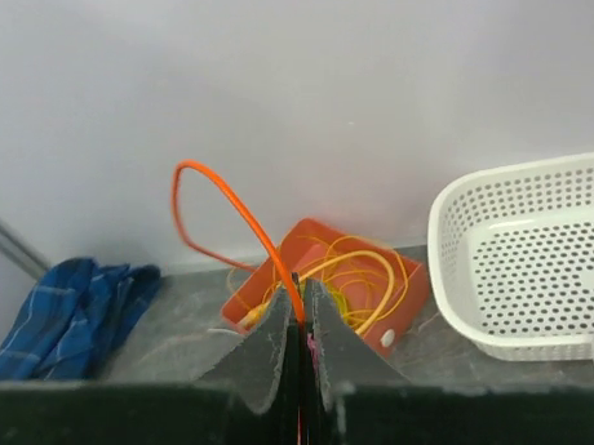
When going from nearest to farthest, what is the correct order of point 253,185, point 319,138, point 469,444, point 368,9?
point 469,444
point 368,9
point 319,138
point 253,185

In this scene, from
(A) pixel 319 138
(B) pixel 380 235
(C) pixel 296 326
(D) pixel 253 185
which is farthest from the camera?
(B) pixel 380 235

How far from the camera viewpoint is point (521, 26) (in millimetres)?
480

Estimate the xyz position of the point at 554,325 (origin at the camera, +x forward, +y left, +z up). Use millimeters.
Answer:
(548, -285, -114)

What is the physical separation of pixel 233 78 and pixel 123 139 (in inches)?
7.36

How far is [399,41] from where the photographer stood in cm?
50.9

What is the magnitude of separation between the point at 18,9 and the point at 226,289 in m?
0.436

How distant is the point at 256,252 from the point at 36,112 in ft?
1.158

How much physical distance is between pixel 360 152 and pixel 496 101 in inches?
6.58

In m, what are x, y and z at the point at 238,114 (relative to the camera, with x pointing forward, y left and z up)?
(0.604, 0.070, 0.129)

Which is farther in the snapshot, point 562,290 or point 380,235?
point 380,235

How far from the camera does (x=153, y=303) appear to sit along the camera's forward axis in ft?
2.592

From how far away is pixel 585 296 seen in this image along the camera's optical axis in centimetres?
55.6

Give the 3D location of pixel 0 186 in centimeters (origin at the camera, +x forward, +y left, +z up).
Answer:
(75.8, 44.2, 5.4)

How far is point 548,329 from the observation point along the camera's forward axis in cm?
55.1

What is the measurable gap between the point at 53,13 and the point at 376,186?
422mm

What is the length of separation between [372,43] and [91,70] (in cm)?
32.2

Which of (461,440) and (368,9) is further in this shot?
(368,9)

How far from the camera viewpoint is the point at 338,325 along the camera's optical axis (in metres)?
0.106

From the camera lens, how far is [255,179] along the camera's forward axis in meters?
0.682

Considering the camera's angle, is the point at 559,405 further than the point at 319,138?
No

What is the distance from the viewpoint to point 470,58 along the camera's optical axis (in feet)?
1.681

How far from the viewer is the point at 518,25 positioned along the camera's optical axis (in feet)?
1.572
